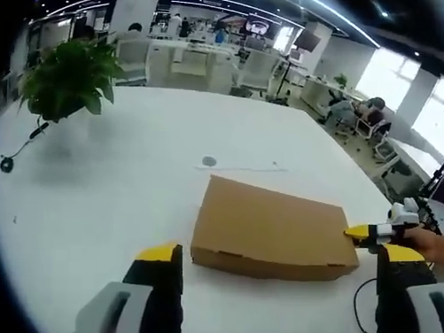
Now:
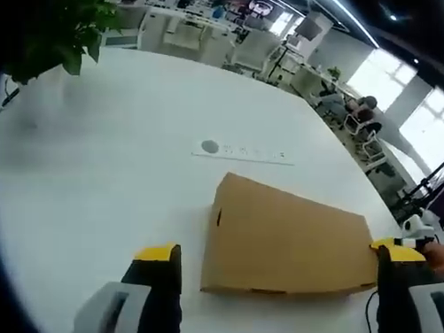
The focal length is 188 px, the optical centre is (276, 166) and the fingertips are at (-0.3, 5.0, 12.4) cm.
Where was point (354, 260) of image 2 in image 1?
[331, 244]
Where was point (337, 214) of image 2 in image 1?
[314, 206]
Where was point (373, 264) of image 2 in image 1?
[350, 248]
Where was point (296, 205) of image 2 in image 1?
[276, 199]
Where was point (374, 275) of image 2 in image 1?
[352, 259]
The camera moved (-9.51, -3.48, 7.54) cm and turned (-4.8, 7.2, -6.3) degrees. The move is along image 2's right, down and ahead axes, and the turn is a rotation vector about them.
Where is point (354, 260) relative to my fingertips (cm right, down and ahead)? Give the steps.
In image 1: (331, 244)
Lens distortion: too large to triangulate
Depth: about 25.6 cm
Right of the camera: about 12.6 cm
Down from the camera: about 15.3 cm
From the fingertips = (right, down, depth) - fingertips = (12.6, 15.3, 25.6) - (-0.3, 5.0, 12.4) = (12.9, 10.3, 13.2) cm
Between the fingers? no
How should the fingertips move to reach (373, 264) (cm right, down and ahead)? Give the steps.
In image 1: (350, 248)
Lens distortion: too large to triangulate
Depth: about 27.0 cm
Right of the camera: about 17.4 cm
Down from the camera: about 17.6 cm
From the fingertips = (right, down, depth) - fingertips = (17.4, 17.6, 27.0) - (-0.3, 5.0, 12.4) = (17.7, 12.6, 14.6) cm
Between the fingers? no
